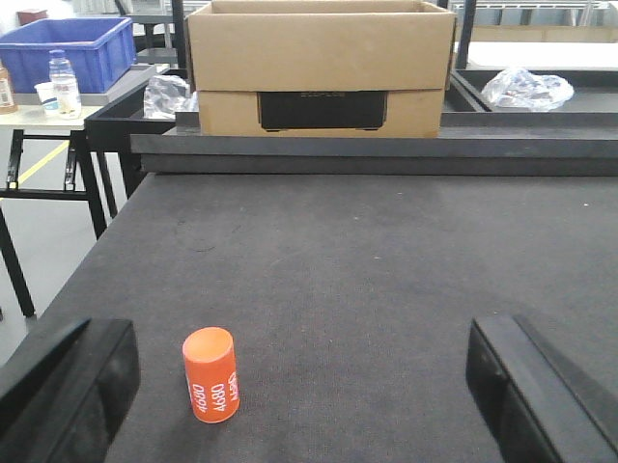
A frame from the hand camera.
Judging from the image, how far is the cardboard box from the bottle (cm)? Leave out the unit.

85

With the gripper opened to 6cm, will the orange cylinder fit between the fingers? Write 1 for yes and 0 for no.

1

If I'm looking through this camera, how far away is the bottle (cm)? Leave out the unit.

134

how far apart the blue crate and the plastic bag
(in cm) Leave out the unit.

145

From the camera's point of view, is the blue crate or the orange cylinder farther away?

blue crate

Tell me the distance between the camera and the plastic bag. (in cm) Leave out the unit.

158

